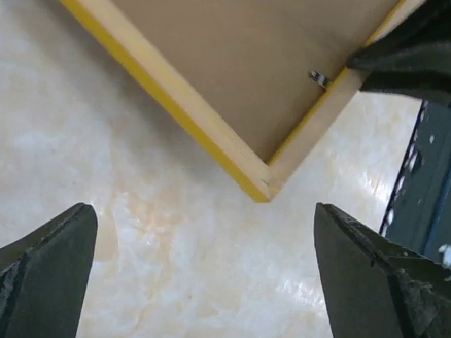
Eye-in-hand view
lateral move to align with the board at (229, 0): right by 1.6 cm
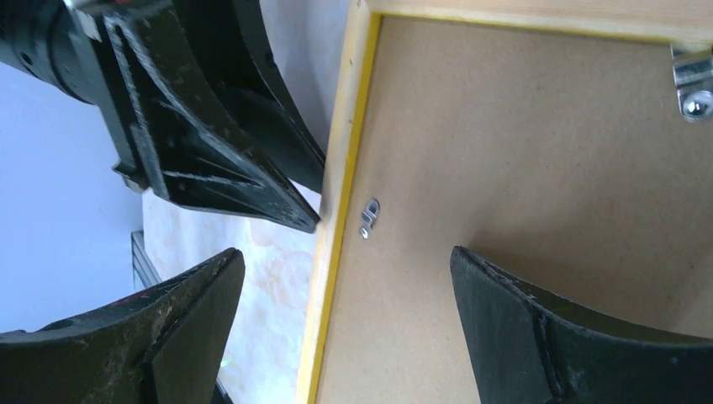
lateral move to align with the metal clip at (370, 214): right by 1.1 cm
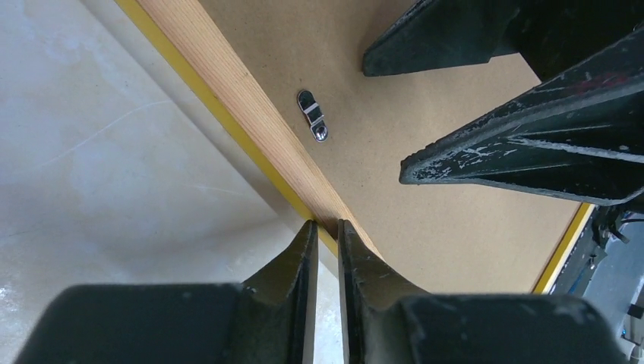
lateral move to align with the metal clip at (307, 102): left by 0.9 cm
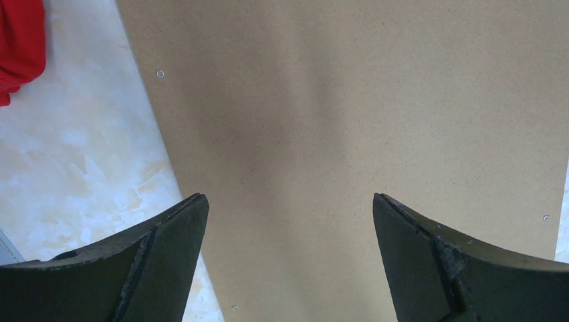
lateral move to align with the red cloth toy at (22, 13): left by 14.6 cm
